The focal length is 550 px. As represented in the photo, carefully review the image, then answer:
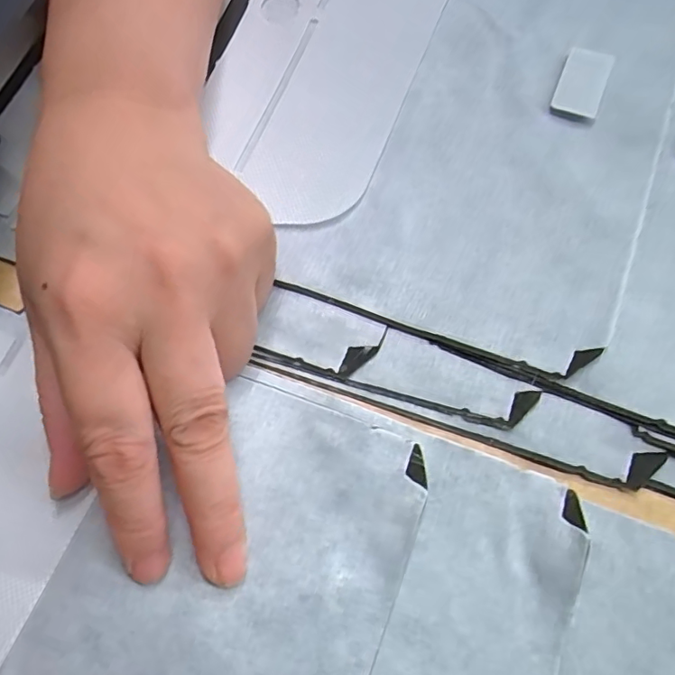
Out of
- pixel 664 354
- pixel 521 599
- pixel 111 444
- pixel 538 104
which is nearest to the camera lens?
pixel 111 444

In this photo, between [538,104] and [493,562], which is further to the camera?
[538,104]

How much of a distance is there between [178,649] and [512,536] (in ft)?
0.362

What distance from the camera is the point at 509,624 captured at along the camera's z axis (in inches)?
6.76

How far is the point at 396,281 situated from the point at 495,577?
0.353 ft

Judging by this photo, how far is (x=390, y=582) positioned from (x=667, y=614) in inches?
3.44

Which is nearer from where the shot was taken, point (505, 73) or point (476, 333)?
point (476, 333)

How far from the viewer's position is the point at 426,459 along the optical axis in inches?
7.46

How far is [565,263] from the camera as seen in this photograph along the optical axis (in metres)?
0.208

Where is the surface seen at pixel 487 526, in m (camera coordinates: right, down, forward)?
(0.050, 0.063, 0.183)

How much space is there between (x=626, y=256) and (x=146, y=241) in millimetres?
171

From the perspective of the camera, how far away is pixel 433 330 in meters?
0.204

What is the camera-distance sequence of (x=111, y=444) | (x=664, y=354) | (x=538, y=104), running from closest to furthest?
1. (x=111, y=444)
2. (x=664, y=354)
3. (x=538, y=104)

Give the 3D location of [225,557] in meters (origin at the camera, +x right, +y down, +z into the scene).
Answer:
(-0.034, 0.067, 0.167)

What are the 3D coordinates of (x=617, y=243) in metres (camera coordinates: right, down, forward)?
(0.106, -0.036, 0.210)

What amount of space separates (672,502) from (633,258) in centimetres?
8.8

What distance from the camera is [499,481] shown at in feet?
0.616

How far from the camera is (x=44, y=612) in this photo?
17.0 centimetres

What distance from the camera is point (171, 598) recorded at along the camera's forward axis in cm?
17.3

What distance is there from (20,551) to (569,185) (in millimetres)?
237

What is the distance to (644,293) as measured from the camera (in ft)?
0.671

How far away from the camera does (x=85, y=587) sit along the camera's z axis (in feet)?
0.569

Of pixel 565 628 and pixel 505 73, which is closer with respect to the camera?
pixel 565 628
